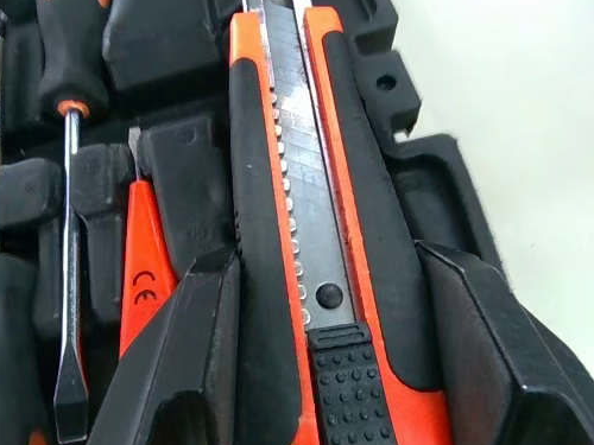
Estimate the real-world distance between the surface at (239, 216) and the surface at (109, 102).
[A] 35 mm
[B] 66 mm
B
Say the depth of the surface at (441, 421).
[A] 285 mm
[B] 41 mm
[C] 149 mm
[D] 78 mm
D
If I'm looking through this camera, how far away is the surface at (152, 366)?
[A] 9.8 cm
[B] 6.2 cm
B
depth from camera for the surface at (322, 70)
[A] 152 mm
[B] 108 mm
B
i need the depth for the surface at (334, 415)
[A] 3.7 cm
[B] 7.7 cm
B
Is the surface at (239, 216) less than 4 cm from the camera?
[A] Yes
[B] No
B
